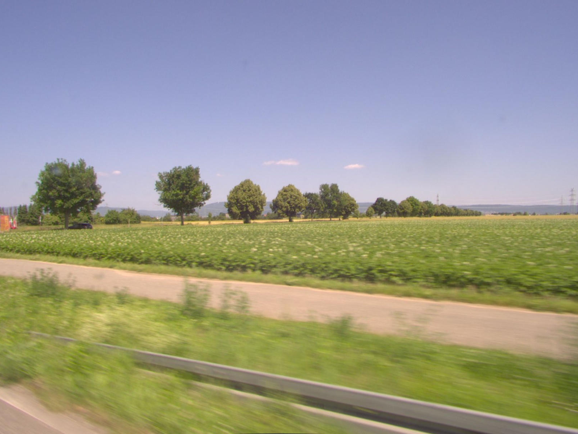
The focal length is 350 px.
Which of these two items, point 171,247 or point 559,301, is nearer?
point 559,301

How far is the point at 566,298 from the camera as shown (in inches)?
296

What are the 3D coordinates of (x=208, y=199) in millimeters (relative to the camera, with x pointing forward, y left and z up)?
(77935, 17893, 3676)

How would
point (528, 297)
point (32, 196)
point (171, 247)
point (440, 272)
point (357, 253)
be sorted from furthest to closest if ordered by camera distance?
point (32, 196) > point (171, 247) > point (357, 253) > point (440, 272) > point (528, 297)

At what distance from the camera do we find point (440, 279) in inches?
365

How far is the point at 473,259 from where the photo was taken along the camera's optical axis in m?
10.4

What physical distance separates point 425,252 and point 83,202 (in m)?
58.6

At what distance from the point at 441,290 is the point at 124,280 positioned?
8554mm

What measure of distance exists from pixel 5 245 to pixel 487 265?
25013 mm

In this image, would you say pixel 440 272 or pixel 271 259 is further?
pixel 271 259

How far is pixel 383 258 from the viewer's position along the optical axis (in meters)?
10.9

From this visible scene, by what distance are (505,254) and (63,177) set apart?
6134 cm

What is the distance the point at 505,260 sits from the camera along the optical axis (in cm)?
1072

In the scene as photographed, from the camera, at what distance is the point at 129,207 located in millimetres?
69489

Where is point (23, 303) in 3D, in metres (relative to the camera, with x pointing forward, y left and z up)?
(6.36, 4.90, -1.53)

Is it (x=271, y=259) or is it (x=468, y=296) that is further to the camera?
(x=271, y=259)

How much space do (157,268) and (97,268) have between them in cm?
269

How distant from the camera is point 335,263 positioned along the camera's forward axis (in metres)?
11.0

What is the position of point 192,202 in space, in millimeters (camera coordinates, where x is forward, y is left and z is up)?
(76084, 20957, 2942)

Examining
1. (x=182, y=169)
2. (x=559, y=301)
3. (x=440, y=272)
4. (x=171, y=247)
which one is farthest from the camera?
(x=182, y=169)

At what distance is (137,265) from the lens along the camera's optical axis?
13.2 meters

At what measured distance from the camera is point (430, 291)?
8.06 metres

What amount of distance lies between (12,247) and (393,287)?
22.6m
